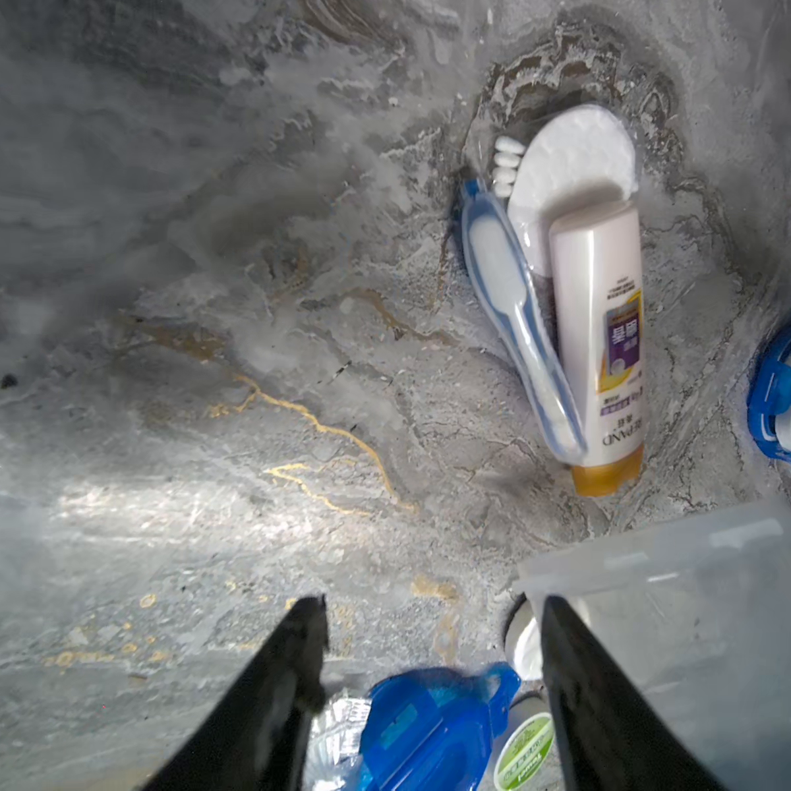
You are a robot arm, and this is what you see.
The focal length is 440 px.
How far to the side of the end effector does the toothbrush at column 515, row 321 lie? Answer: 0.031 meters right
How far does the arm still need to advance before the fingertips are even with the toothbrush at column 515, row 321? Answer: approx. 0.094 meters
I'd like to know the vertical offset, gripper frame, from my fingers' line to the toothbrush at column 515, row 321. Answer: 0.030 meters up
